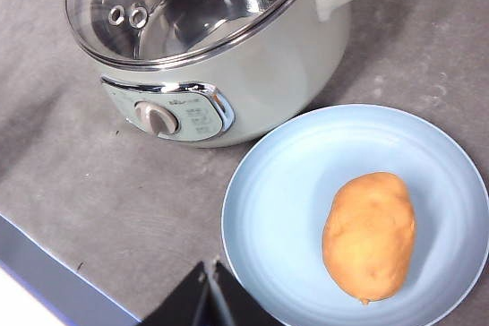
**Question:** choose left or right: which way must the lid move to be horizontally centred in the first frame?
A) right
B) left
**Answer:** A) right

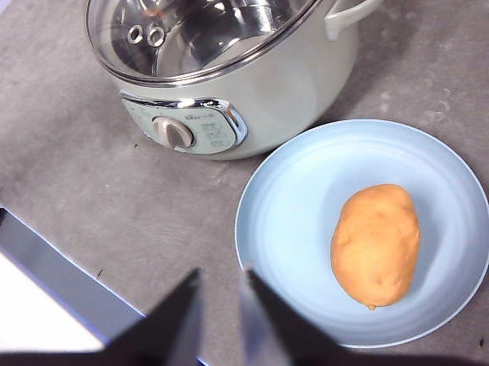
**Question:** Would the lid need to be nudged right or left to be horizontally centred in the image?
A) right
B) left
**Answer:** A) right

